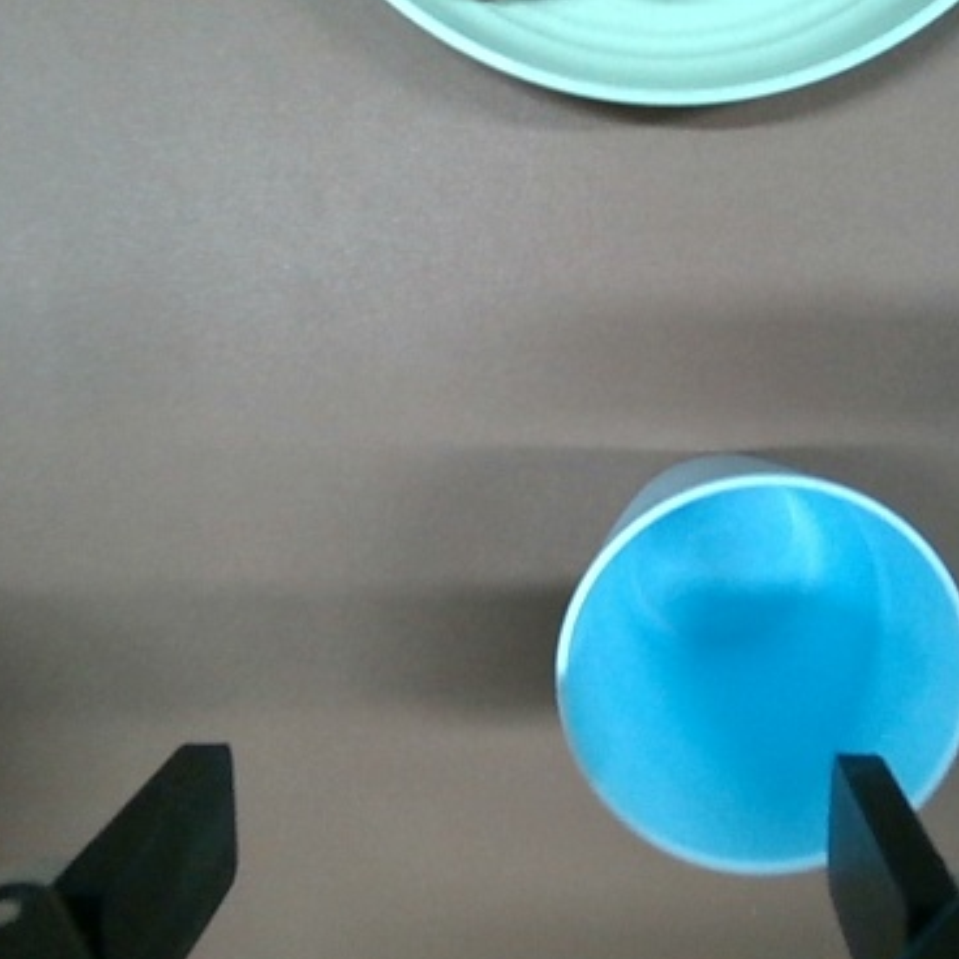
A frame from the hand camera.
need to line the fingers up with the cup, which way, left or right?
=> Right
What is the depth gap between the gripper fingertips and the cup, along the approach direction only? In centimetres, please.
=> 10.4 cm
